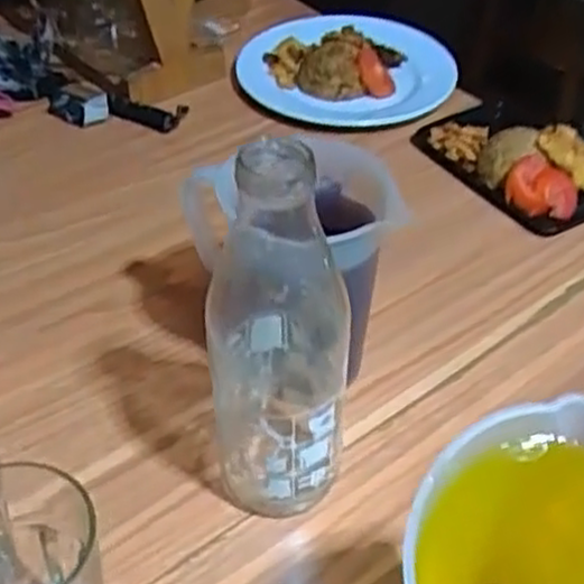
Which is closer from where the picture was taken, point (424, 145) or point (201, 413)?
point (201, 413)

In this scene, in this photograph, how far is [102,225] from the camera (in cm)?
80.5

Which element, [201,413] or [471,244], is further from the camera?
[471,244]

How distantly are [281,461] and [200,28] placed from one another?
0.690 meters

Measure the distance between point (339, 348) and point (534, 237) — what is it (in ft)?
1.187

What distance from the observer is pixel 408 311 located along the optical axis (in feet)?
2.365

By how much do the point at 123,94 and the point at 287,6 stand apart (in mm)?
335

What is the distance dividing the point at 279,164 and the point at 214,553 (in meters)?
0.269

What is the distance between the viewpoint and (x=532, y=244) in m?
0.786

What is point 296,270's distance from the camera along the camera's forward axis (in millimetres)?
525

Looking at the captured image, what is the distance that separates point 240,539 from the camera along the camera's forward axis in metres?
0.554

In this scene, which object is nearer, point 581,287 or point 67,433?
point 67,433

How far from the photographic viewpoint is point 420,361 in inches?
26.65

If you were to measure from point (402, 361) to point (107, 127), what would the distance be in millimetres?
450

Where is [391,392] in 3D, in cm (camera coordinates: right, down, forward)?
(7.9, 8.0, 65.3)

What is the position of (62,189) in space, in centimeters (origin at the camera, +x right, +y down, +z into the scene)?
(-22.4, -9.9, 83.1)

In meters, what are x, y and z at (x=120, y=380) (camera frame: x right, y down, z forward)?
(-0.135, 0.070, 0.661)

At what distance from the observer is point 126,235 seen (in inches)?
31.36

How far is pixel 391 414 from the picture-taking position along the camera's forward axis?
637mm

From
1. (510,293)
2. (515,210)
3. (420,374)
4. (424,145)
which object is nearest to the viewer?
(420,374)

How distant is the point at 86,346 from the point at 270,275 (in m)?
0.232

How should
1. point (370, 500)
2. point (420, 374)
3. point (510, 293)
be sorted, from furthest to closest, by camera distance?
point (510, 293), point (420, 374), point (370, 500)

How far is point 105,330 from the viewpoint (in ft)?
2.324
